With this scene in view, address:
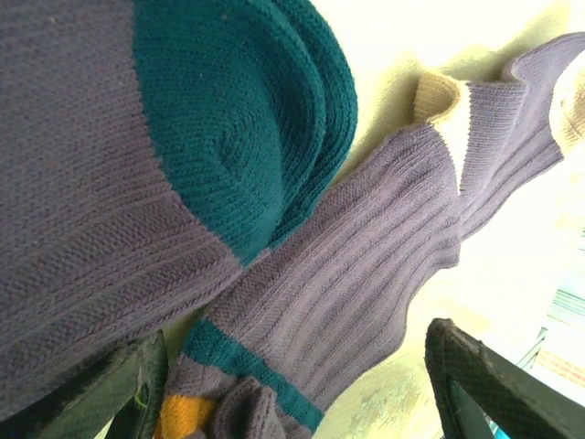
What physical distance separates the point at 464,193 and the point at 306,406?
10.8 cm

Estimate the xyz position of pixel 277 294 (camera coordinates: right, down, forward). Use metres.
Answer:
(-0.003, 0.023, 0.105)

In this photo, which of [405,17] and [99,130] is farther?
[405,17]

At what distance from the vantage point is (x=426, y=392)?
0.267 metres

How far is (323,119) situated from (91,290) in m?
0.059

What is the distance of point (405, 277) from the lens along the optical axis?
0.149 meters

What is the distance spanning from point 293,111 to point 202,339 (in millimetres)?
63

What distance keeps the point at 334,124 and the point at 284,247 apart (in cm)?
3.9

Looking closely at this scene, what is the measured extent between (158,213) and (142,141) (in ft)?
0.046

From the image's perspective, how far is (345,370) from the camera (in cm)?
14.9

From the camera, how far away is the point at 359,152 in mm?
124

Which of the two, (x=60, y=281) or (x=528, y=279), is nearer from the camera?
(x=60, y=281)

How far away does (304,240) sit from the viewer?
0.109m

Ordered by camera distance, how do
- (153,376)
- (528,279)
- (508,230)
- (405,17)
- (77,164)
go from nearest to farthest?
(77,164) < (153,376) < (405,17) < (508,230) < (528,279)

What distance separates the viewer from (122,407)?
0.261 feet

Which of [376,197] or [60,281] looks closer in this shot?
[60,281]

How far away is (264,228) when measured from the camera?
0.085m

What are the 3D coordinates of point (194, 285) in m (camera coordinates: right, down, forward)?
(-0.021, 0.015, 0.078)

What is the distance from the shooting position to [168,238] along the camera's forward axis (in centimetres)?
7.1

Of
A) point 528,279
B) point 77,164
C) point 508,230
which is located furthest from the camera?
point 528,279

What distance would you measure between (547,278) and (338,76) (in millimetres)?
480

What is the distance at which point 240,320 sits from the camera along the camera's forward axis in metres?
0.099

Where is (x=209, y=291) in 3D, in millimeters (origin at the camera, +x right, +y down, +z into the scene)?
(-19, 18, 84)
